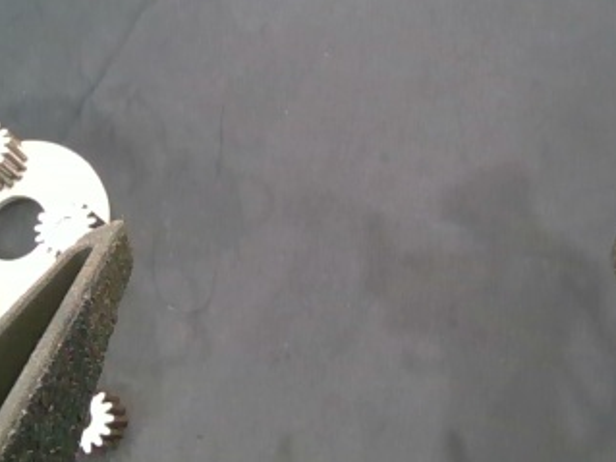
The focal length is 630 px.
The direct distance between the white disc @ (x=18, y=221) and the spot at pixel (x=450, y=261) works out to 32 cm.
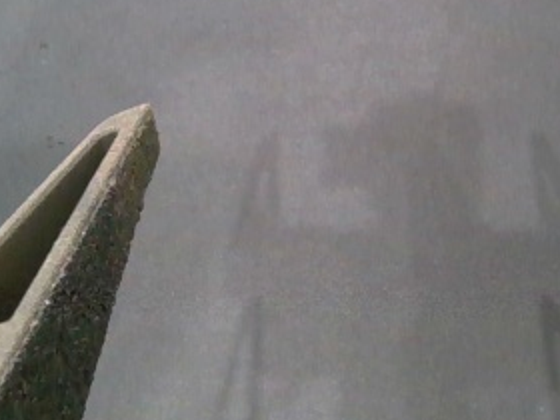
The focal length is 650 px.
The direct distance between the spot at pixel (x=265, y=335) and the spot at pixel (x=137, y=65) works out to 12 cm.
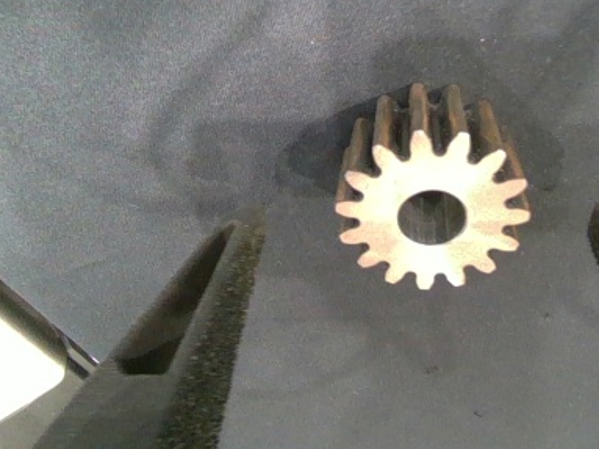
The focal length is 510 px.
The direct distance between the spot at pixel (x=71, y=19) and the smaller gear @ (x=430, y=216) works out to 9 cm.
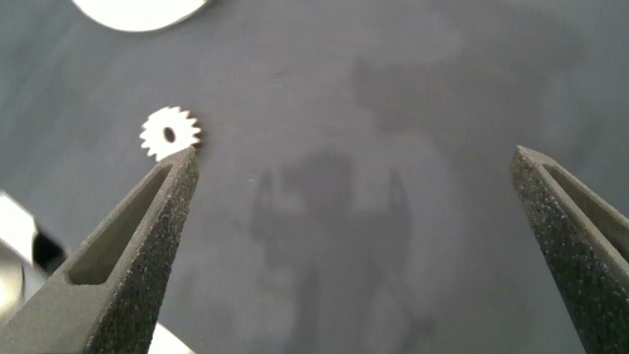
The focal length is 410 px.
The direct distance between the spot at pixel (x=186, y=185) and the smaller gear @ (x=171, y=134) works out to 22 cm.
